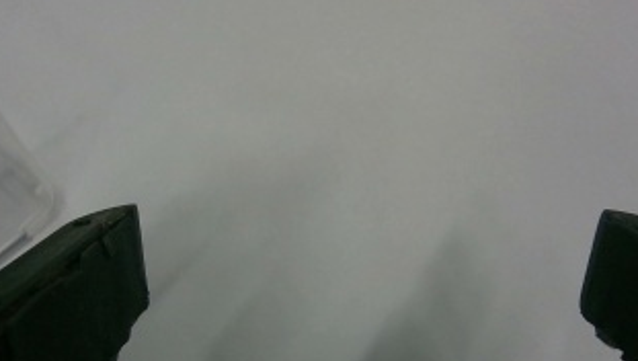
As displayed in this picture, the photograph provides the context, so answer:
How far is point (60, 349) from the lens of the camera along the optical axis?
6.3 cm

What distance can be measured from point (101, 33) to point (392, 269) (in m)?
0.140

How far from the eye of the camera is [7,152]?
142mm

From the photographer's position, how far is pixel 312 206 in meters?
0.149

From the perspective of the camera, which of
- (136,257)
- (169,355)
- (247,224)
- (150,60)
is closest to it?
(136,257)

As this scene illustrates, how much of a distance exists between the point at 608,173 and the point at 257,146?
0.458 feet

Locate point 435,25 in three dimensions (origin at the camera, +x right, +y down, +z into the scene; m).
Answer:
(0.054, -0.071, 0.208)

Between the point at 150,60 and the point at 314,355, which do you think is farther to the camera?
the point at 150,60

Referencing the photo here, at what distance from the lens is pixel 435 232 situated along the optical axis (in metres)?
0.151

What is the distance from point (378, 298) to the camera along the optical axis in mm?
136

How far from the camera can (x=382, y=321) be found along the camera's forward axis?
0.133 metres

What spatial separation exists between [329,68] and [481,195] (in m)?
0.078

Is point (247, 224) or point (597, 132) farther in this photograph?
point (597, 132)

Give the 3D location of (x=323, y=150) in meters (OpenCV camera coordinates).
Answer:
(0.002, -0.011, 0.162)

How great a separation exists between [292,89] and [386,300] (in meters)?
0.088

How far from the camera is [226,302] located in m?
0.128

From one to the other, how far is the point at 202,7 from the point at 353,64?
6.8 cm

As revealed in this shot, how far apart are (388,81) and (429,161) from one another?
40 mm

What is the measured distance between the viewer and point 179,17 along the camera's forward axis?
0.185 m

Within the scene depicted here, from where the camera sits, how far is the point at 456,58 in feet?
0.651

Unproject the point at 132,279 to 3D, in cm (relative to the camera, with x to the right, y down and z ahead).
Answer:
(-3.5, 1.9, 8.3)

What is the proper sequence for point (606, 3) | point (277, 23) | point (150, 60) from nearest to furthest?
point (150, 60), point (277, 23), point (606, 3)

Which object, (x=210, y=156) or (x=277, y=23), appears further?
(x=277, y=23)
